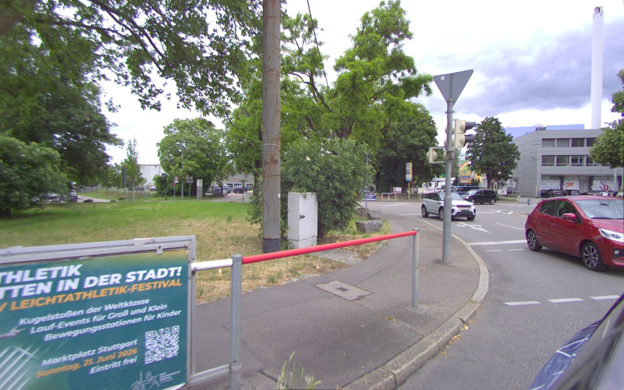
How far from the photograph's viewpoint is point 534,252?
8433 mm

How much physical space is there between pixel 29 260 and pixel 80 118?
23283 mm

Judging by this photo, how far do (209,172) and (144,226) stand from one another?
42.9m

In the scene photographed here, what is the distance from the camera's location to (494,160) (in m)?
44.3

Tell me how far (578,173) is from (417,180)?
3509 cm

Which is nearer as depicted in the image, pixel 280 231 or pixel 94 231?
pixel 280 231

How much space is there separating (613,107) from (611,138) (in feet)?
12.5

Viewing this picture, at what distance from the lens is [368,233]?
32.9 feet

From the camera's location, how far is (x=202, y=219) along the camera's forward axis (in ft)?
47.6

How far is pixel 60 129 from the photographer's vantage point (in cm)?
2495

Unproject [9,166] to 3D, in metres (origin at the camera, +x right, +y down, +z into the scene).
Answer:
(-14.63, -1.16, 15.83)

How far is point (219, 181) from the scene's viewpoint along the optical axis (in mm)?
58890

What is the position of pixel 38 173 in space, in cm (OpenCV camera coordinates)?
(-1349, -87, 1618)

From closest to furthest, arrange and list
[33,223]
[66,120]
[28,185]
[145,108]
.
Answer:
1. [145,108]
2. [33,223]
3. [28,185]
4. [66,120]

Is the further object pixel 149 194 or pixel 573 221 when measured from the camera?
pixel 149 194

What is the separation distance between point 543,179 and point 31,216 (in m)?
77.5

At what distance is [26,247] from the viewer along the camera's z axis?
24.1 feet

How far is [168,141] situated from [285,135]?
37.5 m

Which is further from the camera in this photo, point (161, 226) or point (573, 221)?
point (161, 226)

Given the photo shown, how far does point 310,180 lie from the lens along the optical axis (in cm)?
726

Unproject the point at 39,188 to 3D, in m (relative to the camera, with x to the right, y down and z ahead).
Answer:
(-13.35, -0.15, 16.03)

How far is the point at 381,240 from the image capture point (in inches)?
348

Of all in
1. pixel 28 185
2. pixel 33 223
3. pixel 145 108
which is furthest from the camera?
pixel 28 185
